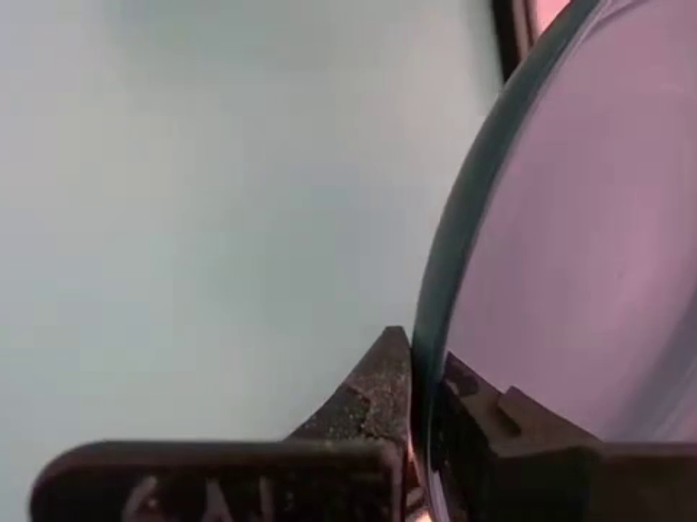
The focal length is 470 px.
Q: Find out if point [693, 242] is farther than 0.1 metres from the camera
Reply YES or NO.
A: YES
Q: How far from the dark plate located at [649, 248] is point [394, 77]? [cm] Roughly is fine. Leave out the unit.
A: 15
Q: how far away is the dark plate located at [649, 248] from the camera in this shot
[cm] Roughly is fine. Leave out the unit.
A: 15
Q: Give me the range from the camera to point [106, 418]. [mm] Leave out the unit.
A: 189
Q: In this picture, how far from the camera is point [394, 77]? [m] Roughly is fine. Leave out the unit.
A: 0.25
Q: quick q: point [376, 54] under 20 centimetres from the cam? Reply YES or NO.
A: NO
